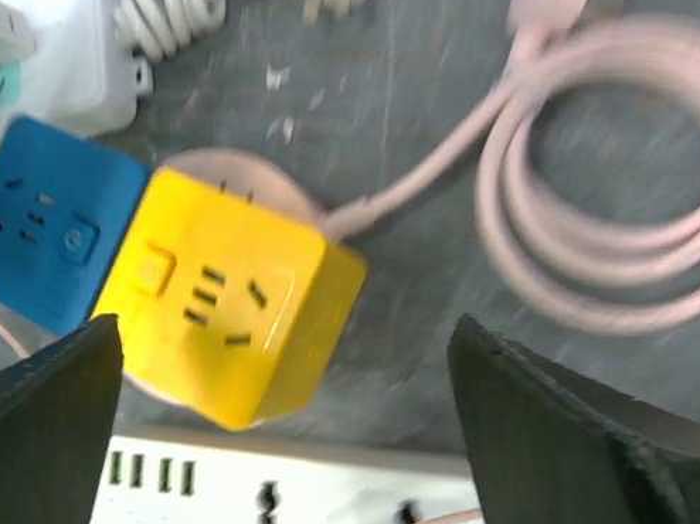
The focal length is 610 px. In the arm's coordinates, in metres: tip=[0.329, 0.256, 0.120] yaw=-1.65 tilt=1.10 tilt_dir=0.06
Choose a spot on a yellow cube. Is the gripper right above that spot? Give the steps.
Yellow cube: at (240, 305)
Spot straight below the gripper: (308, 333)
Offset right in the image ≈ -0.018 m
Offset up in the image ≈ 0.008 m
Image right, in the arm's axes = (cos(yaw), sin(yaw)) = (cos(-1.65), sin(-1.65)) = (-0.079, -0.997)
Image up, in the arm's axes = (-sin(yaw), cos(yaw)) = (0.997, -0.079)
Move = offset right × image right + offset up × image up = -0.018 × (-0.079, -0.997) + 0.008 × (0.997, -0.079) = (0.009, 0.017) m
New position = tip + move = (0.329, 0.256) + (0.009, 0.017) = (0.338, 0.273) m
Length of the move = √(0.009² + 0.017²) = 0.019 m
Lined up (within 0.02 m)? 0.019 < 0.02, so yes
